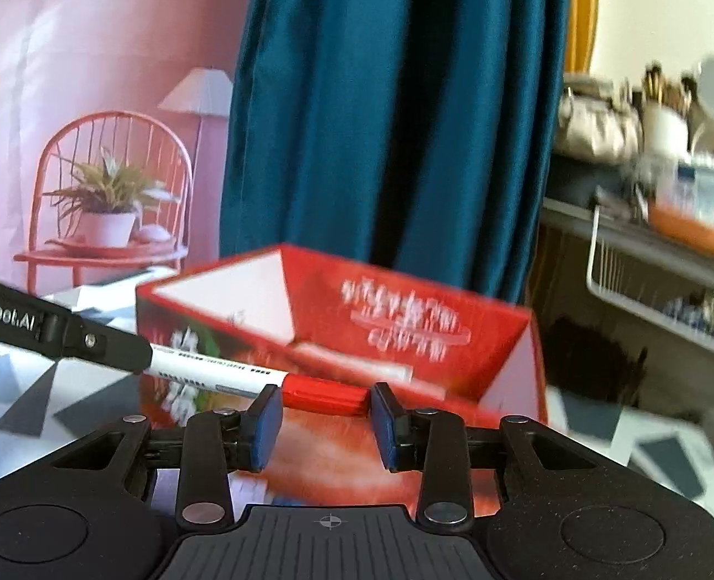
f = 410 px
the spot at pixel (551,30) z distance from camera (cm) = 48.8
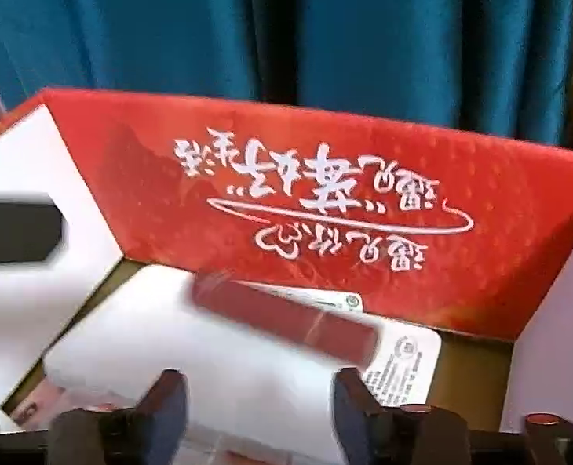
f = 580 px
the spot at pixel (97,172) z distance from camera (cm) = 32.6
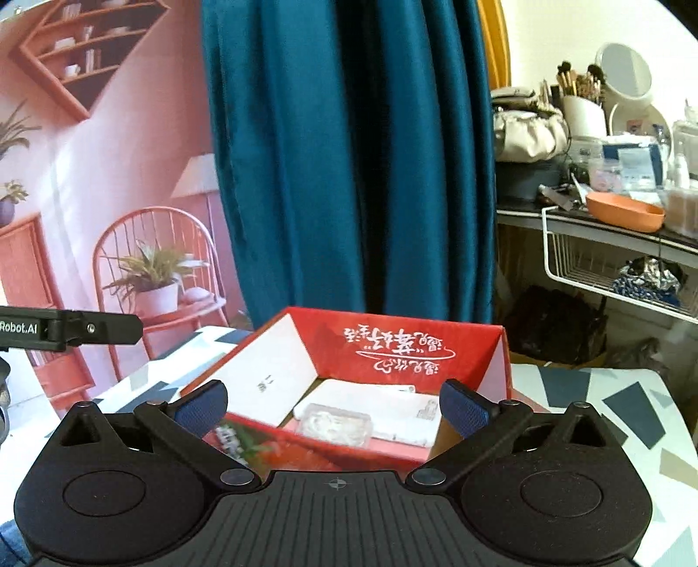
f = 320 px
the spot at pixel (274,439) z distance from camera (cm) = 24.6
